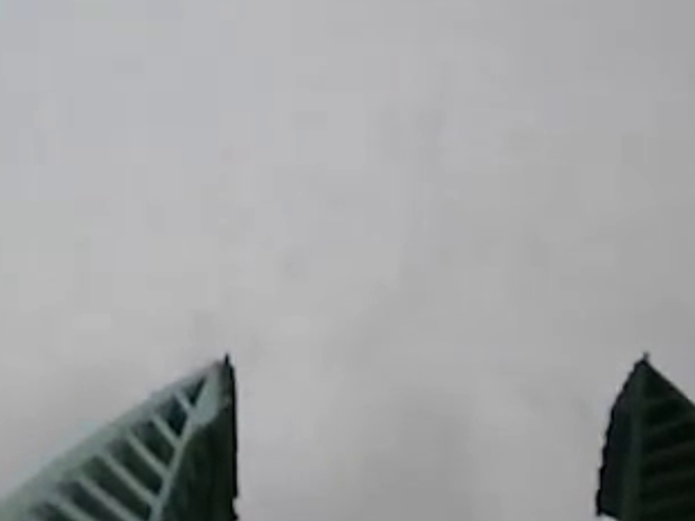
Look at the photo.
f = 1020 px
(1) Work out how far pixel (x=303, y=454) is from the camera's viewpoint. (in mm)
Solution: Depth: 171 mm.
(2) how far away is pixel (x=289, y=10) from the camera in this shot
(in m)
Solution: Looks like 0.227 m.
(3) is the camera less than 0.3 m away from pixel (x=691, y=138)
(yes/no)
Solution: yes
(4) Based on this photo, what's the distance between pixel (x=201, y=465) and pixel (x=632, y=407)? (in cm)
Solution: That's roughly 5.0 cm.
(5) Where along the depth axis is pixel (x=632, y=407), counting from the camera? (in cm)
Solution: 12.1 cm or so.
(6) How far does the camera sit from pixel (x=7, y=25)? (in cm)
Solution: 23.9 cm.
